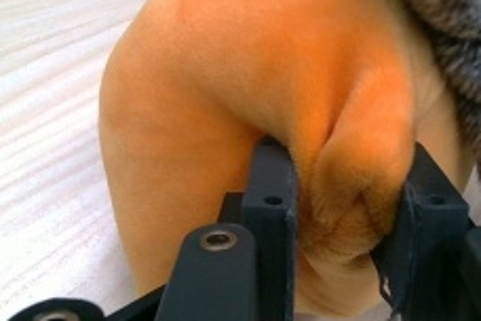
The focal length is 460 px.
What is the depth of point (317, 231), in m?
0.090
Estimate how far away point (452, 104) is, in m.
0.100
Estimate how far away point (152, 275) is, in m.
0.123
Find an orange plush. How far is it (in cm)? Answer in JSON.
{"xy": [271, 47], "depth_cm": 8.4}
